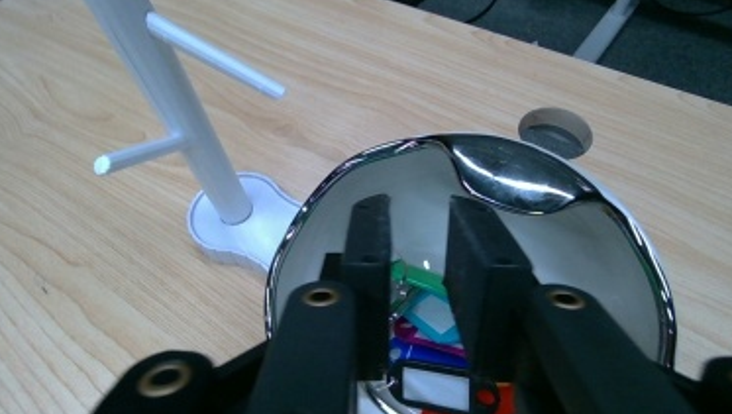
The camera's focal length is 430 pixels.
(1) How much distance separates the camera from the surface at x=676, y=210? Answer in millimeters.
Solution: 247 mm
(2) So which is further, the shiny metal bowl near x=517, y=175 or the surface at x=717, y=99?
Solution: the surface at x=717, y=99
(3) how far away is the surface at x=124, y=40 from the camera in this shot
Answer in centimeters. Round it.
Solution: 16 cm
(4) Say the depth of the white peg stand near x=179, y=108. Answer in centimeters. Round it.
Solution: 19 cm
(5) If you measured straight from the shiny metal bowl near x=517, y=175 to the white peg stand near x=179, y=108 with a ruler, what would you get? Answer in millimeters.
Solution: 143 mm
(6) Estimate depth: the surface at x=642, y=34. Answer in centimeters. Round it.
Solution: 131 cm
